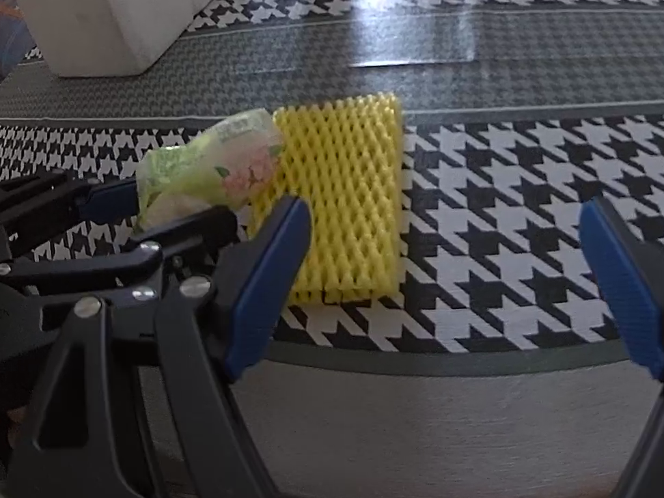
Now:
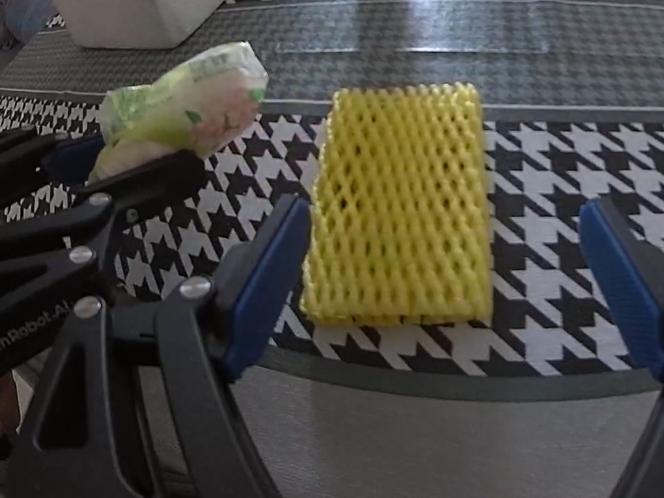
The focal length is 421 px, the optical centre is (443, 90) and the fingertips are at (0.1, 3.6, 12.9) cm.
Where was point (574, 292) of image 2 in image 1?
[483, 276]
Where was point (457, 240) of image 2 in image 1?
[368, 228]
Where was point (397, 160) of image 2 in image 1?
[323, 165]
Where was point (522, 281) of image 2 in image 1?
[434, 267]
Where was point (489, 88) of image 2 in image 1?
[413, 96]
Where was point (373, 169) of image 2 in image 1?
[302, 173]
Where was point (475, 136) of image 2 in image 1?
[391, 138]
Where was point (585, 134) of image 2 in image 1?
[501, 132]
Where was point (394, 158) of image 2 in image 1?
[320, 162]
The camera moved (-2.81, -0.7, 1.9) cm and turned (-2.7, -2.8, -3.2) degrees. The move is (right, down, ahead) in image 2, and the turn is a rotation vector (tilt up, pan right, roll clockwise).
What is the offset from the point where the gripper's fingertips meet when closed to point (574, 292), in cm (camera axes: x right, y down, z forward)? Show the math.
In image 1: (483, 276)
Lens distortion: too large to triangulate
Depth ≈ 13.2 cm
Right of the camera ≈ 4.7 cm
Down from the camera ≈ 7.2 cm
Offset = (right, down, depth) − fingertips = (4.7, 7.2, 13.2) − (0.1, 3.6, 12.9) = (4.6, 3.6, 0.3) cm
Between the fingers? no
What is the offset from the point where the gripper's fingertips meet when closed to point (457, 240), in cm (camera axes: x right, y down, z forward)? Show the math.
In image 1: (368, 228)
Lens distortion: small
Corrected for the turn = (368, 228) rotated by (2.7, 2.8, 3.2) degrees = (383, 202)
Disparity in x = 383 − 457 = -74 px
Pixels from centre = 383 − 443 = -60 px
Depth = (focal length × move right − pixels from centre × move ahead) / disparity = (421 × (-2.81) − (-60) × 1.9) / (-74) = (-1183.01 − (-114)) / (-74) = -1069.01 / (-74) = 14.4 cm
Right of the camera ≈ 0.5 cm
Down from the camera ≈ 5.4 cm
Offset = (right, down, depth) − fingertips = (0.5, 5.4, 14.4) − (0.1, 3.6, 12.9) = (0.4, 1.8, 1.5) cm
Between the fingers? no
